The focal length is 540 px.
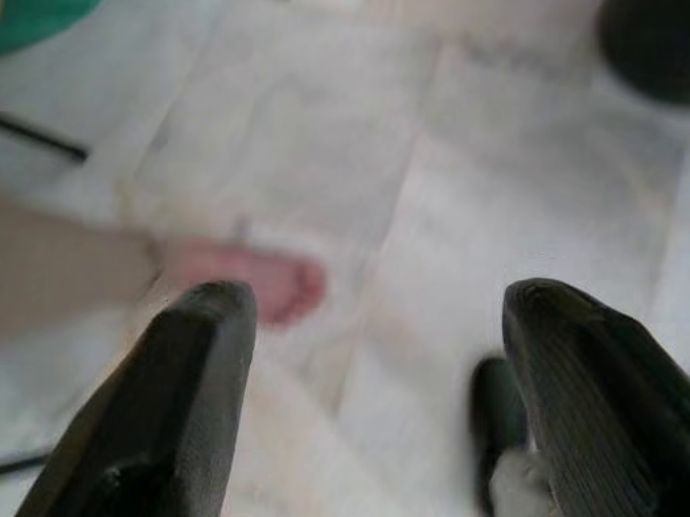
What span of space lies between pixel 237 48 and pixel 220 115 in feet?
0.370

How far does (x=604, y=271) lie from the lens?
2.168 ft

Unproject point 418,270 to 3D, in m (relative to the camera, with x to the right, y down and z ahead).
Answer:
(0.094, 0.015, 0.689)

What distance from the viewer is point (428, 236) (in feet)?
2.294

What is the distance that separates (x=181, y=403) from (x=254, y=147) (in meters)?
0.759

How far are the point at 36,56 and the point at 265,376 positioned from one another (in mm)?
662

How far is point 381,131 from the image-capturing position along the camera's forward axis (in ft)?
2.468

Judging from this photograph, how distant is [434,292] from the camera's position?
0.680 m

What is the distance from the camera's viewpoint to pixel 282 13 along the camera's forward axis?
2.717ft

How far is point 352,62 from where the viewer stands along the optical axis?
31.20 inches

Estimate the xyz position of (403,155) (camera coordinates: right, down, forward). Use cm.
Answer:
(8.0, -14.2, 73.5)

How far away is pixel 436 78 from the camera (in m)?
0.772

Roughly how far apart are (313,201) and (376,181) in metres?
0.089

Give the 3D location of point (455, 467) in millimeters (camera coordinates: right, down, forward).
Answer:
(130, 247, 633)

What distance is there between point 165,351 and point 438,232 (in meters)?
0.648

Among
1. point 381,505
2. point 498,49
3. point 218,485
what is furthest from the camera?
point 498,49

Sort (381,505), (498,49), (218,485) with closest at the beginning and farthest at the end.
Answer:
(218,485)
(381,505)
(498,49)

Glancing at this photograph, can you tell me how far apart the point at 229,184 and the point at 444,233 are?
12.59 inches

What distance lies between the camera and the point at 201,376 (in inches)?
2.57

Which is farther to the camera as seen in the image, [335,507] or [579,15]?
[579,15]

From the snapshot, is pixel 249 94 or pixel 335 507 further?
pixel 249 94

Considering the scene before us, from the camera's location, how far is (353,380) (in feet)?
2.191

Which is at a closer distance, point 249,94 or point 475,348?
point 475,348
